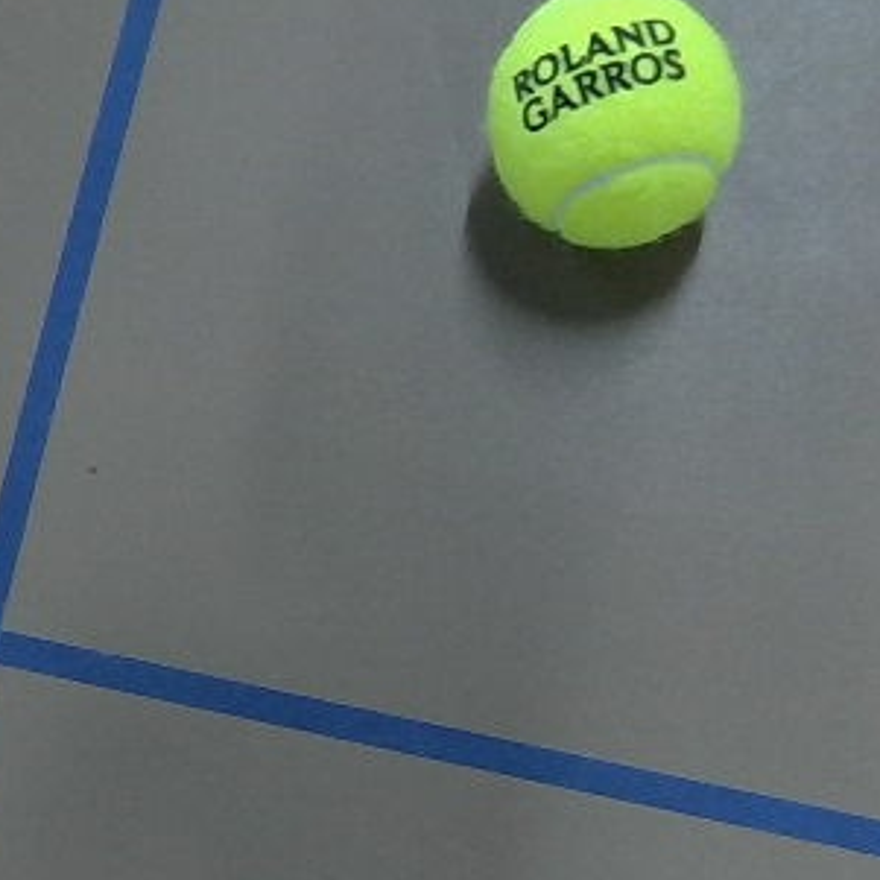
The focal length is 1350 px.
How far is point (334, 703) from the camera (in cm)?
39.4
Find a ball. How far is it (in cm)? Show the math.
Location: (618, 97)
Opposite edges: (489, 114), (741, 114)
Size in the image = 741 - 489 = 252 px
Real size: about 6.6 cm
Distance from the camera = focal length * real size / size in the image = 1350 * 6.6 / 252 = 35.4 cm
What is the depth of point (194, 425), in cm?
40.4
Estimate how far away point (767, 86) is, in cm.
40.7
